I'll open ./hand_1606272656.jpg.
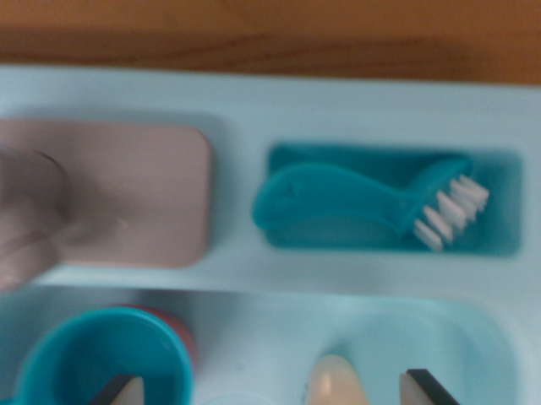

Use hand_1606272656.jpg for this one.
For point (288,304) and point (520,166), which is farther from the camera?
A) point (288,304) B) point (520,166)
A
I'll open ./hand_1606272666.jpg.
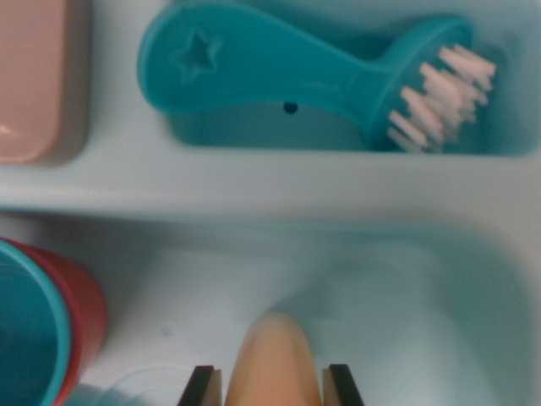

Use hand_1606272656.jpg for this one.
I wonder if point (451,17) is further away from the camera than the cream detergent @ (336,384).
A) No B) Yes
B
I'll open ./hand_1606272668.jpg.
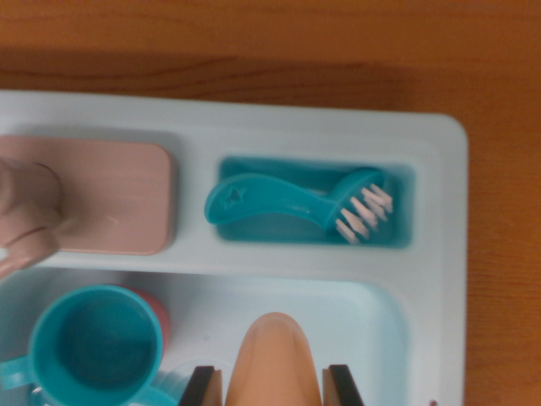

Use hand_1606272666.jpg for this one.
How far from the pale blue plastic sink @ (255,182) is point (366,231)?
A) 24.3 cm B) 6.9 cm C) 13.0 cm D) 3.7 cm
B
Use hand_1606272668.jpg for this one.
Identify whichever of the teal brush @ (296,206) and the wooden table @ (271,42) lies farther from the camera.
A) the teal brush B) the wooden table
B
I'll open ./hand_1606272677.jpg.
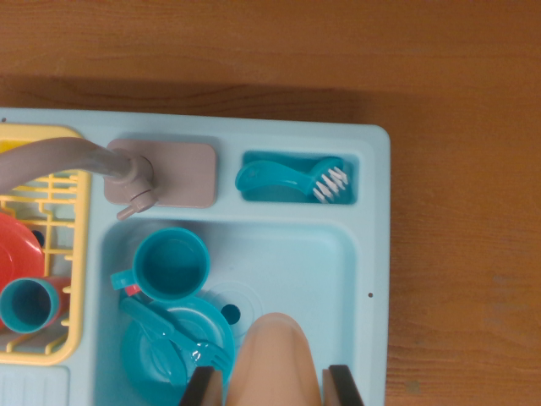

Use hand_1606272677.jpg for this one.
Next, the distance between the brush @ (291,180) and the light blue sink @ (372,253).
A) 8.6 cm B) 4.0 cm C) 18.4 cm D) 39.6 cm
A
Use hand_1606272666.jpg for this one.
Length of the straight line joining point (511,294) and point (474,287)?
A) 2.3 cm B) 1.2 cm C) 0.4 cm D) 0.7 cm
A
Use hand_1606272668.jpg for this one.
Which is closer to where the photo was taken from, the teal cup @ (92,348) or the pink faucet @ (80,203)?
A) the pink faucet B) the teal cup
A
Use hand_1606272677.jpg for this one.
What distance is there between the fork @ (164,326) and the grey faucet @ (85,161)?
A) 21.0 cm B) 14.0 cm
A
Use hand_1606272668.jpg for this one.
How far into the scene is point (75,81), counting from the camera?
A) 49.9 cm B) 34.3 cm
B
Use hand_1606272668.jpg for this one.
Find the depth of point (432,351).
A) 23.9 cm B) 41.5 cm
A
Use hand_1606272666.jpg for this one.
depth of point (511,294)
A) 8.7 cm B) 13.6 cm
B
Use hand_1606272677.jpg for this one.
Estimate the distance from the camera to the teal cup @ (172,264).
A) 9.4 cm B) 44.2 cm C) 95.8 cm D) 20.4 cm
B
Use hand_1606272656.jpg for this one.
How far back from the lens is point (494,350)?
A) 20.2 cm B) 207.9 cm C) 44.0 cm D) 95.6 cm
A
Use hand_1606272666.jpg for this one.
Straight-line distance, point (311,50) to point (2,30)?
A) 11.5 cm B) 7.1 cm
B
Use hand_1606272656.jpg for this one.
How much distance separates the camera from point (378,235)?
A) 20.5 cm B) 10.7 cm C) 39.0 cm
A
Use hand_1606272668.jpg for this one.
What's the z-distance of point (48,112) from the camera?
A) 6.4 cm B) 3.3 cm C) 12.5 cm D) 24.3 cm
D
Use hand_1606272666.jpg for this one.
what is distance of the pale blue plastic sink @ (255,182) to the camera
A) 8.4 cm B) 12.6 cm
B
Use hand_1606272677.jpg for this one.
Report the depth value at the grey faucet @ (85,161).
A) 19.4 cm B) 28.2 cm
B
